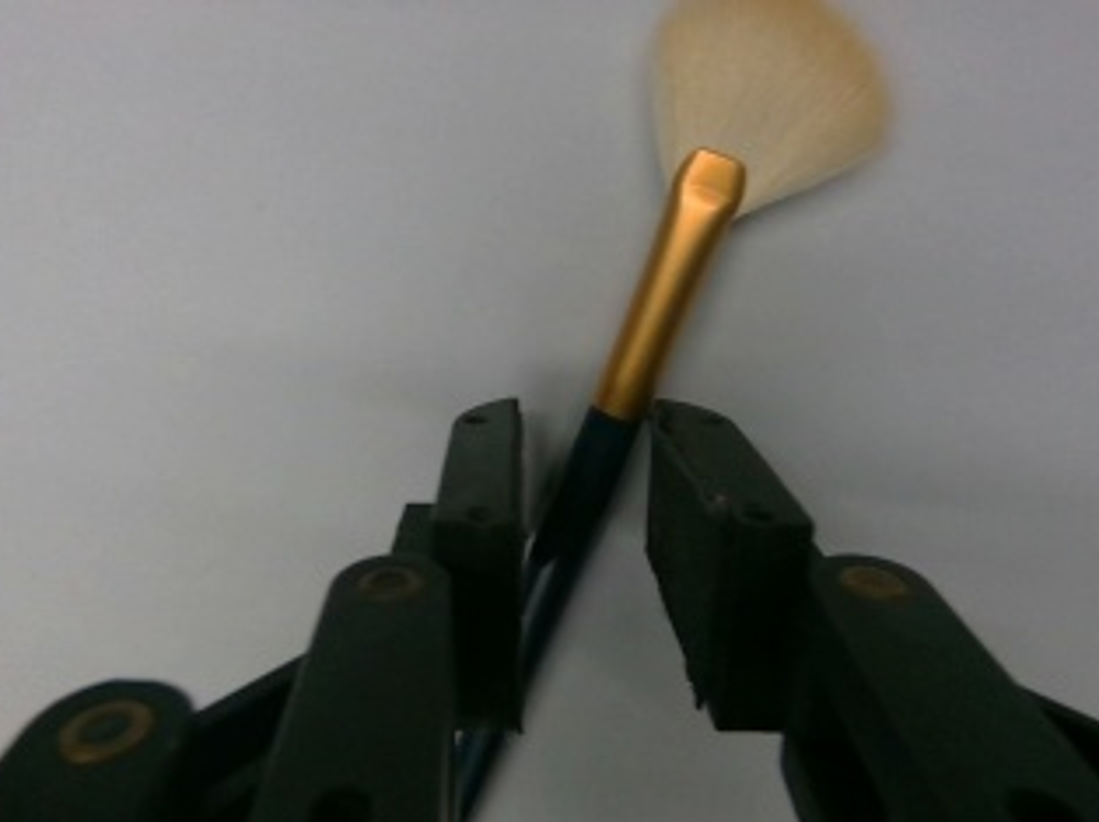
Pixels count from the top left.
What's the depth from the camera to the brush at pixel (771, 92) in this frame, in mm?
93mm.
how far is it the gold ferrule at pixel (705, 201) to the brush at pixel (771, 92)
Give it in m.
0.015m.
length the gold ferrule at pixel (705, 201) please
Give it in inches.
1.4in.
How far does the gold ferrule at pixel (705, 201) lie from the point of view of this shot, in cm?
9.5cm.
